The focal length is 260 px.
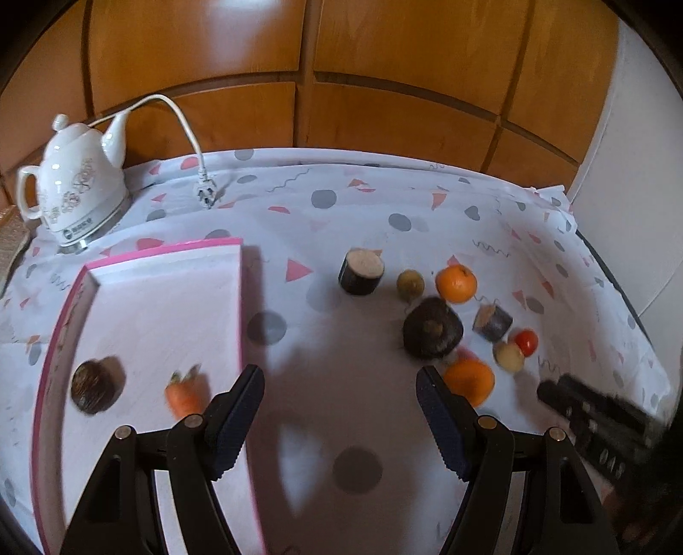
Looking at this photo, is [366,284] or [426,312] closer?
[426,312]

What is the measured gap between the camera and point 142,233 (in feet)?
0.774

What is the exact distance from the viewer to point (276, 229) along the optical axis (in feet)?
0.867

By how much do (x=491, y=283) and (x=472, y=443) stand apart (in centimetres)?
26.3

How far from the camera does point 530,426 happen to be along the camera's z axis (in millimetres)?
160

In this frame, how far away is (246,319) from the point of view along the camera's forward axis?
195 millimetres

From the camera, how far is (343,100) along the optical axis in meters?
0.332

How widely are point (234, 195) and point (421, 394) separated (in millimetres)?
331

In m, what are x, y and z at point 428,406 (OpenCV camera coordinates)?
(0.036, 0.044, 0.094)

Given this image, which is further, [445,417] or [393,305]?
[393,305]

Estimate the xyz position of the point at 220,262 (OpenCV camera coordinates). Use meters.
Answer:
(-0.105, -0.030, 0.215)

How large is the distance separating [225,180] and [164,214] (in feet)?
0.366

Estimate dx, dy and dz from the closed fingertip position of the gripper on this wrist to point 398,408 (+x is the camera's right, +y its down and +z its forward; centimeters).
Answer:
(4.2, 4.3, 3.7)

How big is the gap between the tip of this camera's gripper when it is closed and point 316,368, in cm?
5.4

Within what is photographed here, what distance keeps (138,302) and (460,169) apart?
56.7 centimetres

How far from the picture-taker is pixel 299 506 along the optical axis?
0.116m

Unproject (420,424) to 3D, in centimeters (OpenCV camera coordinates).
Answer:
(5.6, 8.9, 16.1)

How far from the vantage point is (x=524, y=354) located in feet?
0.650

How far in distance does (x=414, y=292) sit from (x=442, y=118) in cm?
36.8

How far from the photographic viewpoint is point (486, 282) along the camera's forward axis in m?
0.275

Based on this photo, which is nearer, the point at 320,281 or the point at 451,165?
the point at 320,281

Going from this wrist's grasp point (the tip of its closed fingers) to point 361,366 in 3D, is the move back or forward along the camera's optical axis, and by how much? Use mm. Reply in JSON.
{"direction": "forward", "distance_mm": 56}

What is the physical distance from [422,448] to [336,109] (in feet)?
1.484

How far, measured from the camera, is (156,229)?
0.240m

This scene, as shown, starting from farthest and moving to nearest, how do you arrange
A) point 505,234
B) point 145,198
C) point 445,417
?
point 505,234 → point 145,198 → point 445,417

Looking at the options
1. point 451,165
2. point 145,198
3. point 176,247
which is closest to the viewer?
point 176,247

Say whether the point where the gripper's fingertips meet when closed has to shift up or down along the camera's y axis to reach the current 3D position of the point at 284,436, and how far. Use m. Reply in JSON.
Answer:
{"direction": "down", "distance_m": 0.053}
